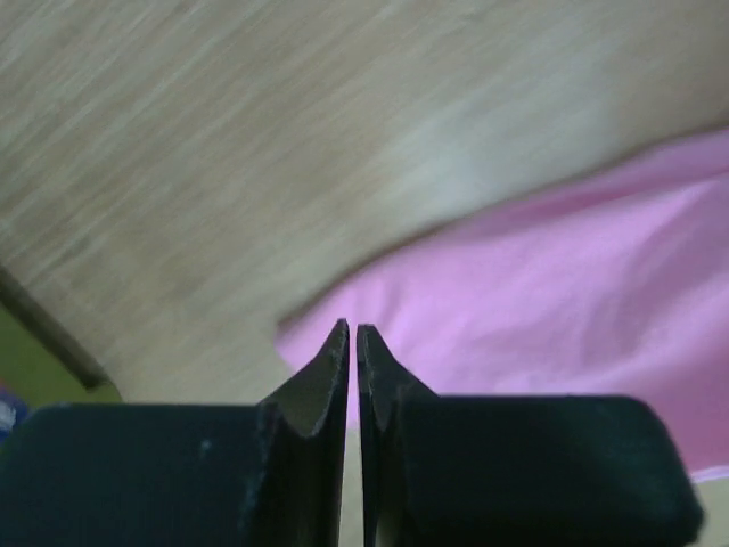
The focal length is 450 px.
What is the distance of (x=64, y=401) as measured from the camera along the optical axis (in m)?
0.280

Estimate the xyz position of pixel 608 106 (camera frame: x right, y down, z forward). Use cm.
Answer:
(14.3, -9.9, 26.0)

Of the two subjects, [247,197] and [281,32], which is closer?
[281,32]

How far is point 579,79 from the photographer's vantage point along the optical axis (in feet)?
0.839

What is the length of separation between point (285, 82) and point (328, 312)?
0.145m

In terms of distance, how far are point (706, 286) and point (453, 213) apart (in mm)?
165

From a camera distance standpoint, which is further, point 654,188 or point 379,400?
point 654,188

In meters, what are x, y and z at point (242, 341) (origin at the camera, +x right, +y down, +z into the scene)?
(-0.087, 0.046, 0.316)

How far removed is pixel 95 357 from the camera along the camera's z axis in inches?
12.74

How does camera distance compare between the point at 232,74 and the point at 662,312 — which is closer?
the point at 232,74

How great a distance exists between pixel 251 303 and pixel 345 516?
199 millimetres

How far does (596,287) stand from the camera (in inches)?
11.27

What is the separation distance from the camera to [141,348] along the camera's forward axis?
32.0 centimetres

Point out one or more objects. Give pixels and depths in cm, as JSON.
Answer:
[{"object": "pink cloth", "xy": [547, 296], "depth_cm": 28.9}]

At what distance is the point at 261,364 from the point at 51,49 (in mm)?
232

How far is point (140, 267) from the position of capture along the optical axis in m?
0.300

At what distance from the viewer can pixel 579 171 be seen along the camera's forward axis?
27.3 centimetres

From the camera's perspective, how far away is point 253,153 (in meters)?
0.274
